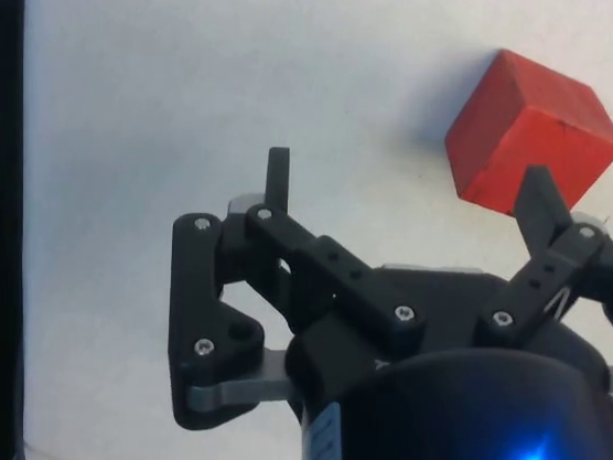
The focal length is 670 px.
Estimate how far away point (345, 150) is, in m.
0.330
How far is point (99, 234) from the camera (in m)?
0.364
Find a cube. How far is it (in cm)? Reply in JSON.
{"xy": [527, 115], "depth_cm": 26.1}
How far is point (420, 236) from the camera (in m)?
0.368
